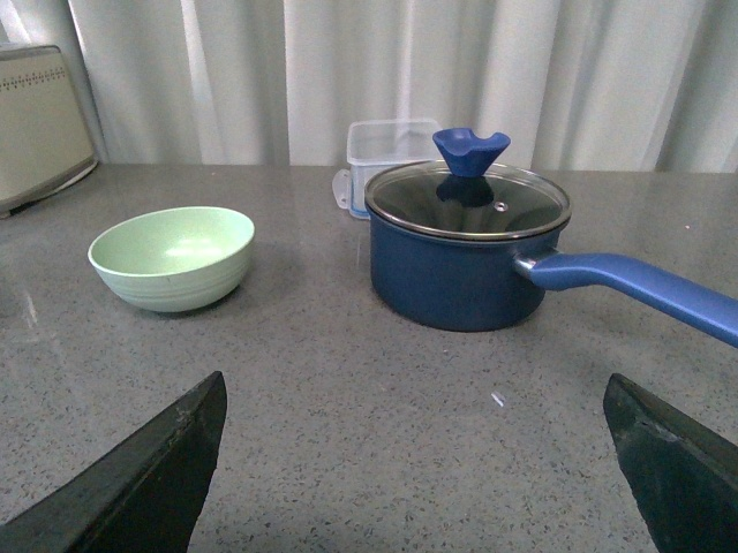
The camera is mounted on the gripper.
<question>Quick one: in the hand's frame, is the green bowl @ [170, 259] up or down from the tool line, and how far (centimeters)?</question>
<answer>Down 12.7 cm</answer>
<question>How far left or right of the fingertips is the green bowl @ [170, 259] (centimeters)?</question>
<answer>Left 19.6 cm</answer>
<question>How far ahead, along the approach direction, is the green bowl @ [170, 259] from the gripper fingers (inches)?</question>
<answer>12.0 in</answer>
